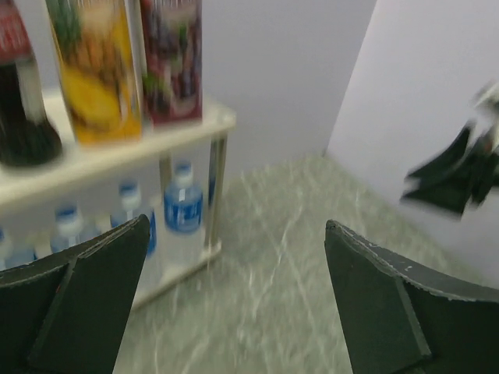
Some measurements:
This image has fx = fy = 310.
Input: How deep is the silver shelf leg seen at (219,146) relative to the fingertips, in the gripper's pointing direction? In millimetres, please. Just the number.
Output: 258
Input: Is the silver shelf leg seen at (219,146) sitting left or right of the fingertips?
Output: left
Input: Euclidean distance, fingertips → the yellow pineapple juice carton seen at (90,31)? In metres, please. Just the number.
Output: 0.242
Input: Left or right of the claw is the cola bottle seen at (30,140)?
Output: left
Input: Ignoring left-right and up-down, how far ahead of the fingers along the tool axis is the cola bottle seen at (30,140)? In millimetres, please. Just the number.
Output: 132
